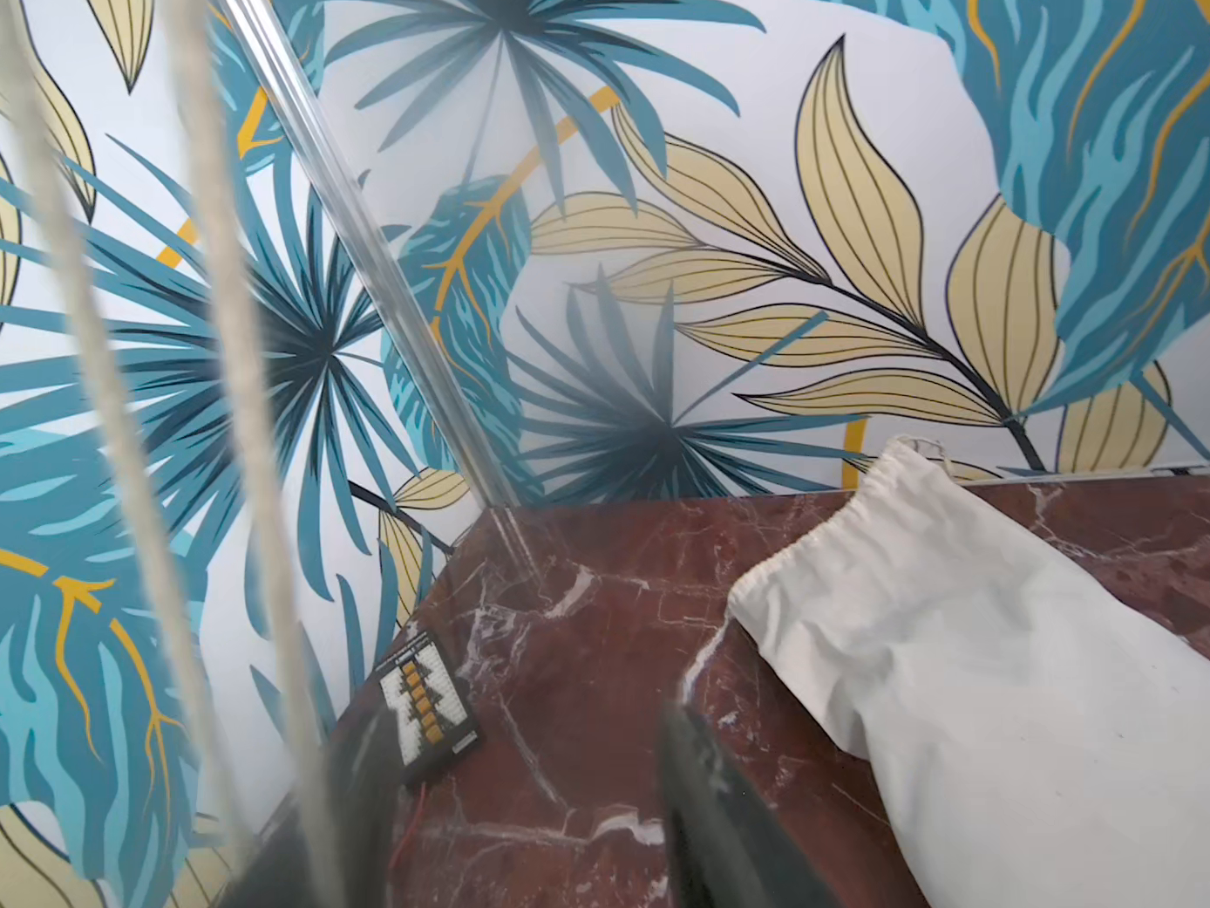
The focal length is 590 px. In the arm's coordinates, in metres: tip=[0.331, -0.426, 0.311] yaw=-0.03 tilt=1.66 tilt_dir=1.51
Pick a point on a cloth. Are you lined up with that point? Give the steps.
Cloth: at (1097, 783)
Where the gripper would land, going straight down: below the picture
Offset right in the picture ≈ 0.155 m
Offset up in the picture ≈ 0.094 m
Picture right, in the arm's axes = (cos(yaw), sin(yaw)) = (cos(-0.03), sin(-0.03)) = (1.000, -0.030)
Picture up, in the arm's axes = (-sin(yaw), cos(yaw)) = (0.030, 1.000)
Move = offset right * picture right + offset up * picture up = 0.155 * (1.000, -0.030) + 0.094 * (0.030, 1.000) = (0.158, 0.089) m
Goal = tip + move = (0.331, -0.426) + (0.158, 0.089) = (0.489, -0.337) m
Length of the move = sqrt(0.158^2 + 0.089^2) = 0.181 m
Lined up (within 0.02 m)? 0.181 >= 0.02, so no
